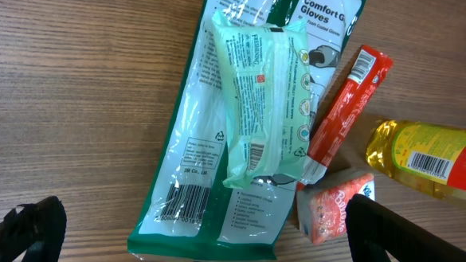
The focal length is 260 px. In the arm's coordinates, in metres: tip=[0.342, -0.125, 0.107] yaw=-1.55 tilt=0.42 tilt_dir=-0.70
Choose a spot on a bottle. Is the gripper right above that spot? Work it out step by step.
Bottle: at (415, 150)
Where the gripper would land: (171, 144)
Error right in the image ≈ 0.214 m
Error up in the image ≈ -0.011 m
Image right, in the arm's axes = (cos(yaw), sin(yaw)) = (cos(-1.55), sin(-1.55)) = (0.021, -1.000)
Image up, in the arm's axes = (-sin(yaw), cos(yaw)) = (1.000, 0.021)
Move = error right × image right + error up × image up = 0.214 × (0.021, -1.000) + (-0.011) × (1.000, 0.021) = (-0.007, -0.214) m
Goal = tip + move = (0.342, -0.125) + (-0.007, -0.214) = (0.335, -0.339) m
Distance to move = √((-0.007)² + (-0.214)²) = 0.214 m
Lined up (within 0.02 m)? 0.214 ≥ 0.02, so no
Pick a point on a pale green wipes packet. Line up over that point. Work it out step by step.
Pale green wipes packet: at (263, 53)
Where the gripper would land: (171, 144)
Error right in the image ≈ 0.060 m
Error up in the image ≈ 0.067 m
Image right, in the arm's axes = (cos(yaw), sin(yaw)) = (cos(-1.55), sin(-1.55)) = (0.021, -1.000)
Image up, in the arm's axes = (-sin(yaw), cos(yaw)) = (1.000, 0.021)
Move = error right × image right + error up × image up = 0.060 × (0.021, -1.000) + 0.067 × (1.000, 0.021) = (0.068, -0.059) m
Goal = tip + move = (0.342, -0.125) + (0.068, -0.059) = (0.410, -0.184) m
Distance to move = √(0.068² + (-0.059)²) = 0.090 m
Lined up to begin with (within 0.02 m)? 0.090 ≥ 0.02, so no
